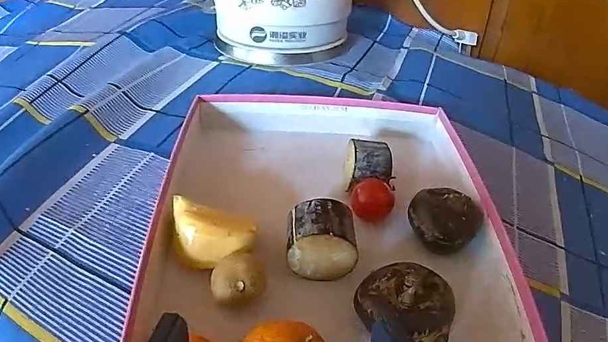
If the yellow fruit wedge were pushed sideways toward the image's nearest edge, would it go right or left?

left

Panning a tight window horizontally from the cherry tomato located at (373, 198) toward the small brown fruit located at (238, 280): is that a pan to the right or left?

left

If the arm slides the cherry tomato located at (373, 198) to the left in the image, does that move it away from or toward the yellow fruit wedge?

toward

